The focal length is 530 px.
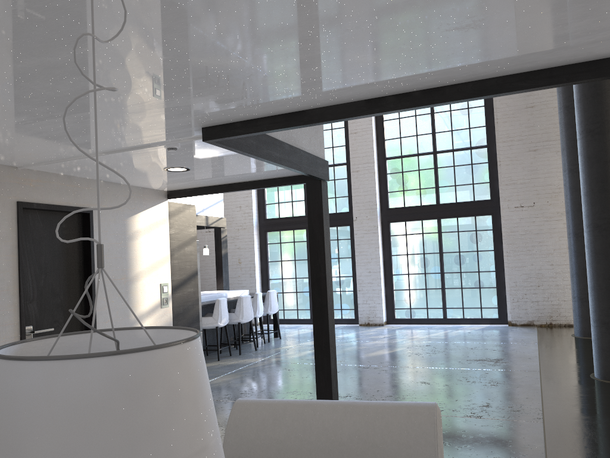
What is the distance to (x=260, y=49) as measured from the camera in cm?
206

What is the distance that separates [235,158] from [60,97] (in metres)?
1.75

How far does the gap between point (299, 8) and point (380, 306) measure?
9908 millimetres

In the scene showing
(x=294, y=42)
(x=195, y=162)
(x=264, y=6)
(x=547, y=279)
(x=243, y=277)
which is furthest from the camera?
(x=243, y=277)

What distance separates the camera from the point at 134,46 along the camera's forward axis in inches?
77.7

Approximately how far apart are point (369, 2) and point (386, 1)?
0.18ft

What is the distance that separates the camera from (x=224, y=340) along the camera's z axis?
362 inches

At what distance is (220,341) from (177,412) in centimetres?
851

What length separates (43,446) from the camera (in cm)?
72

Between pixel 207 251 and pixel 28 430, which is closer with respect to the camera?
pixel 28 430

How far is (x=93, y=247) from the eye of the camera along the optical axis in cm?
470

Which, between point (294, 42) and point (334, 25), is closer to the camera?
point (334, 25)

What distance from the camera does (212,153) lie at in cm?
393

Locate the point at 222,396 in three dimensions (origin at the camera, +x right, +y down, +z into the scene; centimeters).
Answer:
(-92, 177, 587)

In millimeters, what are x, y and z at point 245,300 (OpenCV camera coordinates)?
(-978, 1040, 8633)

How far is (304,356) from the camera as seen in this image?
26.6 feet

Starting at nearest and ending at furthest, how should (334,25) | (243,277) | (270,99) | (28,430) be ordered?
(28,430), (334,25), (270,99), (243,277)

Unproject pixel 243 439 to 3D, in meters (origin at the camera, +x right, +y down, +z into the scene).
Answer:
(-0.28, 0.93, 2.44)

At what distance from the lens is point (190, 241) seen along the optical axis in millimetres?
6205

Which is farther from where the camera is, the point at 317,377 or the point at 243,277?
the point at 243,277

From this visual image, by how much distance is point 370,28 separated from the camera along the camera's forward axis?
1.92m

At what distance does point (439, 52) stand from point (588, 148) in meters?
4.45

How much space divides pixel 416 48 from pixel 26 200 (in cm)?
332
